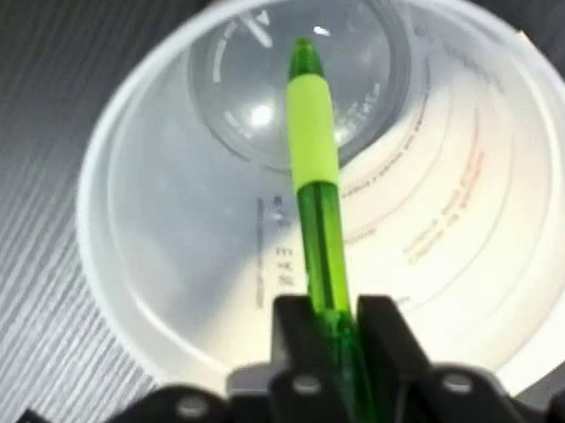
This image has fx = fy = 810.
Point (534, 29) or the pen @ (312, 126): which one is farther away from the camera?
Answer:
Point (534, 29)
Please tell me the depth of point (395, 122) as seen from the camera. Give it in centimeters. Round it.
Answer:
24 centimeters
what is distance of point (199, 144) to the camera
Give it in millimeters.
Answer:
241 millimeters
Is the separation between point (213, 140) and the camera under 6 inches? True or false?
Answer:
False
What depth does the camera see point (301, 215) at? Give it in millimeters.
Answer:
181 millimeters
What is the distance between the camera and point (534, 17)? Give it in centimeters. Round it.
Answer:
25 centimeters
